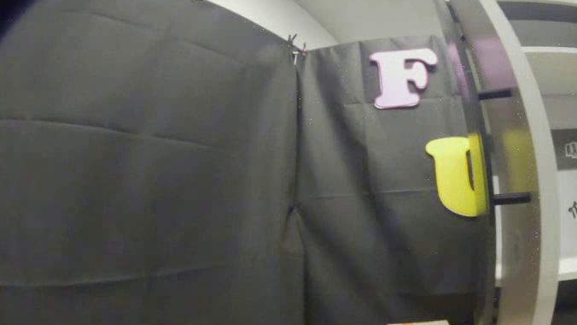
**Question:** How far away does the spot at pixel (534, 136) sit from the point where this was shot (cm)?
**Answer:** 12.3 cm.

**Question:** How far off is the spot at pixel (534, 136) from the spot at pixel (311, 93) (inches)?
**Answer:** 41.2 in.

